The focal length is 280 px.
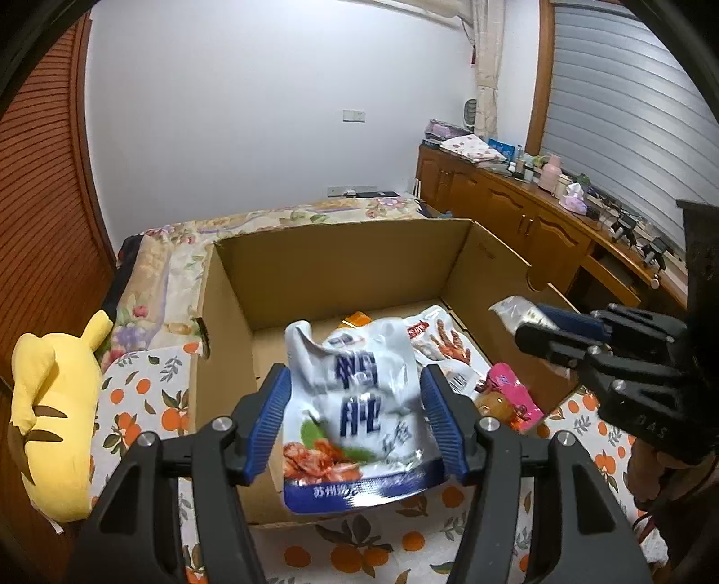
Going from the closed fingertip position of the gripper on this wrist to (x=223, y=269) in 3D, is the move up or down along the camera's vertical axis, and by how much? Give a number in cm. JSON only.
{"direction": "up", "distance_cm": 6.3}

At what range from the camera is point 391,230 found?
293 mm

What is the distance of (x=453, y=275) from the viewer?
35.8cm

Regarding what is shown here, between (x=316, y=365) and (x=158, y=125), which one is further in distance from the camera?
(x=158, y=125)

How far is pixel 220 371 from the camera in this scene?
16.9 centimetres

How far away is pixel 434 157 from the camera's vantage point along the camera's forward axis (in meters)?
1.85

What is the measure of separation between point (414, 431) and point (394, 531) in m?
0.15

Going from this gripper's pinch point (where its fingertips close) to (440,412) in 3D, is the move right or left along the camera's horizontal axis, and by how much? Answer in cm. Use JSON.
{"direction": "right", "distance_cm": 2.9}

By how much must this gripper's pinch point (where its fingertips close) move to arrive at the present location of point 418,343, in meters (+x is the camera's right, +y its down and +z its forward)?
(0.069, 0.016, 0.175)

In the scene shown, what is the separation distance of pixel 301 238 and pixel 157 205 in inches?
75.22

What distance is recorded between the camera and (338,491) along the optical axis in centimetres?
7.9

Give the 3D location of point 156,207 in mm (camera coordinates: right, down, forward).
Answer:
(-1416, -640, 1492)

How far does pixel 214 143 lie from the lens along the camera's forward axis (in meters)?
1.42

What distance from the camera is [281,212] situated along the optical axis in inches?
47.61

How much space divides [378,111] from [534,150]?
3.802 ft

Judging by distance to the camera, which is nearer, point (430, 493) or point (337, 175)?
point (430, 493)

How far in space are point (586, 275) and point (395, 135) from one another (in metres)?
1.66

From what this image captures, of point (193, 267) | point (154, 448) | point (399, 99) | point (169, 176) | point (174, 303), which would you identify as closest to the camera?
point (154, 448)

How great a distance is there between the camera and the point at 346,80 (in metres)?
1.46

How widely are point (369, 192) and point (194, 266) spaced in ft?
5.30

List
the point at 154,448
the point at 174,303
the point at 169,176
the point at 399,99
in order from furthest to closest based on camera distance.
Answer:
1. the point at 399,99
2. the point at 169,176
3. the point at 174,303
4. the point at 154,448

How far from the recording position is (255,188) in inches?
68.95

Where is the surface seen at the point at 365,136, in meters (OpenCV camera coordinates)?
(0.056, -1.201, 1.797)

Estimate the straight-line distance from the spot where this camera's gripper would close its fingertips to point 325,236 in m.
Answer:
0.17

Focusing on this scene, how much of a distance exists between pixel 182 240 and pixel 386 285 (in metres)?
0.98

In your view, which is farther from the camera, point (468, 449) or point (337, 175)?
point (337, 175)

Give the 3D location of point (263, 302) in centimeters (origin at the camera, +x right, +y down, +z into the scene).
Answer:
(-10.3, 0.4, 29.1)
